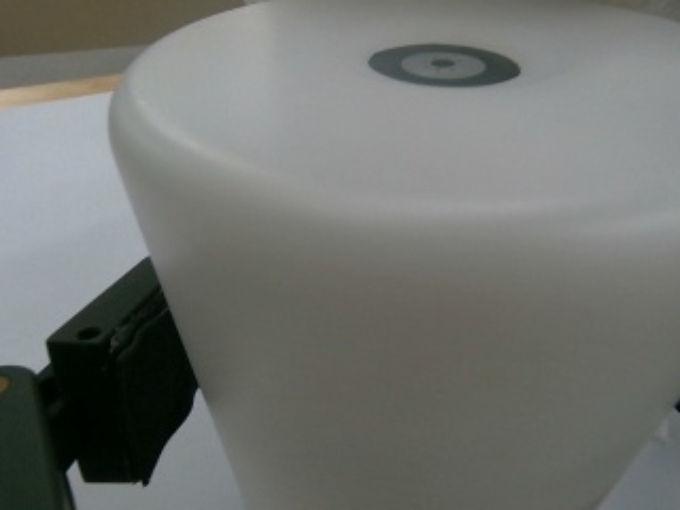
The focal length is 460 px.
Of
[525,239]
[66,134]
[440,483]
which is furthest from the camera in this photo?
[66,134]

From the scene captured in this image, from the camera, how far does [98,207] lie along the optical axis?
27.5cm

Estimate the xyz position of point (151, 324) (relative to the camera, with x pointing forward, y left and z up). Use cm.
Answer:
(7.7, 3.0, -1.1)

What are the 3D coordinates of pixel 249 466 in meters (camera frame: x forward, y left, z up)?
(0.079, 0.015, -0.036)

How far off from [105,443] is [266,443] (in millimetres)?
26

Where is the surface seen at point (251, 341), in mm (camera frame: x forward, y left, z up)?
(57, 11, -10)

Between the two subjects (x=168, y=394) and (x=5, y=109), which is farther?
(x=5, y=109)

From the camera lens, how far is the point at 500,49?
69 mm

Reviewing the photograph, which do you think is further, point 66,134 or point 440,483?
point 66,134

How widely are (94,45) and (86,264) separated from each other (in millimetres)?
1471

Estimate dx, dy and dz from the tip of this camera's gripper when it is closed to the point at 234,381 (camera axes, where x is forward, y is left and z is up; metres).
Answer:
(-0.045, 0.031, -0.016)

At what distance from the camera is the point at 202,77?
0.208 ft

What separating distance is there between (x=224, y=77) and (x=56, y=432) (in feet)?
0.181

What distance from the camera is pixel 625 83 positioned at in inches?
2.30

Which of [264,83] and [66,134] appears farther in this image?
[66,134]

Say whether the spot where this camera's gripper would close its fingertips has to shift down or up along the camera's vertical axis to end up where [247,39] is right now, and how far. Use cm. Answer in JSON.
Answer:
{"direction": "up", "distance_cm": 3.6}

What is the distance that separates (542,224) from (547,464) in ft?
0.119

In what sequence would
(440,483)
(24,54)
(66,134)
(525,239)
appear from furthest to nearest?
1. (24,54)
2. (66,134)
3. (440,483)
4. (525,239)

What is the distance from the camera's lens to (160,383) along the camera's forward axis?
7.9cm

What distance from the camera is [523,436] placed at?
2.18 inches

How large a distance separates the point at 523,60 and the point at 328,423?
2.30 inches

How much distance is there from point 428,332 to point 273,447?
0.036 metres

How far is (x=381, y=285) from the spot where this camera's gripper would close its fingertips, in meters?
0.067

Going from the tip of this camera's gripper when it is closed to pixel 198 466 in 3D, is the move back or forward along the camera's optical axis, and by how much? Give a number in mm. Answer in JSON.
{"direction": "forward", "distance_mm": 55}

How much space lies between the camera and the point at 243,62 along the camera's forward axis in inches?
2.63

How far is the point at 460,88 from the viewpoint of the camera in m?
0.060

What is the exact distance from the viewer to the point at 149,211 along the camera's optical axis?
58 mm
